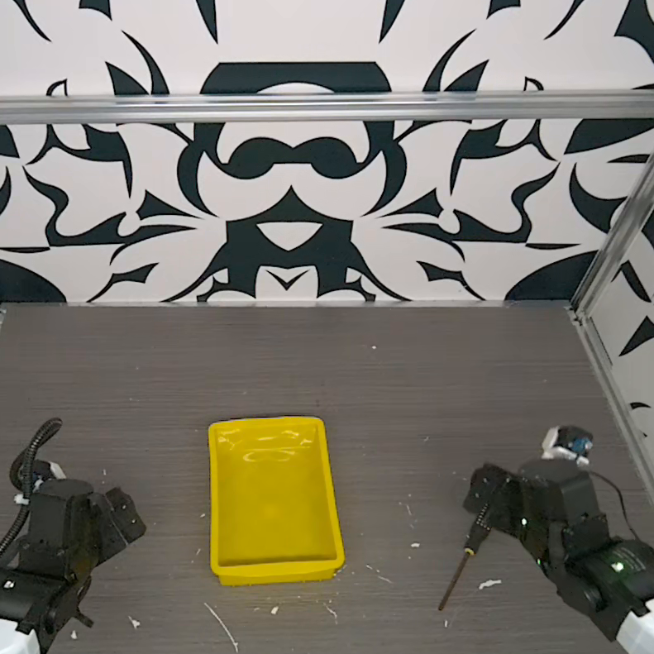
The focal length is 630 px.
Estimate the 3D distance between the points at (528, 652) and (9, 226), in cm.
107.9
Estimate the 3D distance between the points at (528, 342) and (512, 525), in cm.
60.2
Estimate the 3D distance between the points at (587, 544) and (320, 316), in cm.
74.9
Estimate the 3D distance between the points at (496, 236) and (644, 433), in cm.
43.4
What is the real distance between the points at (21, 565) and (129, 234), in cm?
69.5
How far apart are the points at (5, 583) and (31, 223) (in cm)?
74.4
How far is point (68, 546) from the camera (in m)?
0.631
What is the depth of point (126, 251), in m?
1.186
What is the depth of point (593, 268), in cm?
120.4
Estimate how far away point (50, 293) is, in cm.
125.0
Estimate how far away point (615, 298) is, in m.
1.217
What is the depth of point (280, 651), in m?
0.833
